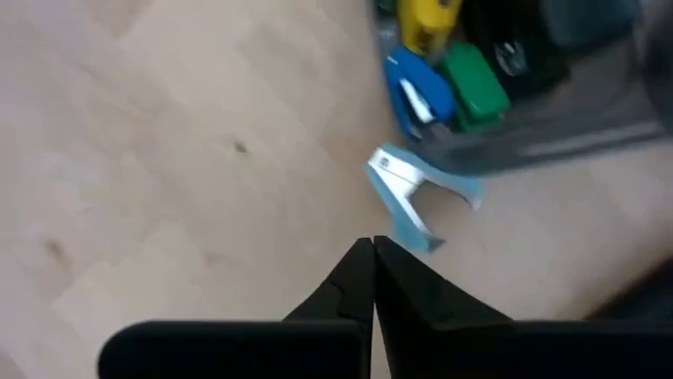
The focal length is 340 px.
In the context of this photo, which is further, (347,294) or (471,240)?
(471,240)

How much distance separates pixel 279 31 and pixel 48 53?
132 mm

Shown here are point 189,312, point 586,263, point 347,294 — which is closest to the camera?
point 347,294

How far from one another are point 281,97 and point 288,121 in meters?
0.013

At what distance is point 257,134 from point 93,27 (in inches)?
4.29

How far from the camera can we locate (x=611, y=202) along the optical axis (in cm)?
17.4

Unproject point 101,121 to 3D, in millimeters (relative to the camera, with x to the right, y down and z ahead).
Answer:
(-134, -40, 191)

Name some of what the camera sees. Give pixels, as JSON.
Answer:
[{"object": "clear bin", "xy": [547, 117]}]

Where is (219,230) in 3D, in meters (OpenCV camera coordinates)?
(-0.067, 0.021, 0.192)

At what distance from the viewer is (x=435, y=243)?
0.173 metres

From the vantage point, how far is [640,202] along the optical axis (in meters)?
0.173

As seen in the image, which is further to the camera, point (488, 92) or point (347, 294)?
point (488, 92)

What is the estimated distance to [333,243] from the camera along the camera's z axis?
188 mm

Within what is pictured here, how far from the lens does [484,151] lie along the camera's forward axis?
0.176 metres

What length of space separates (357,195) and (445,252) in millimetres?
56

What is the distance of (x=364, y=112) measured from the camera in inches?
7.08

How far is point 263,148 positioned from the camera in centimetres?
18.6

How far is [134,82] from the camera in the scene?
7.40 inches
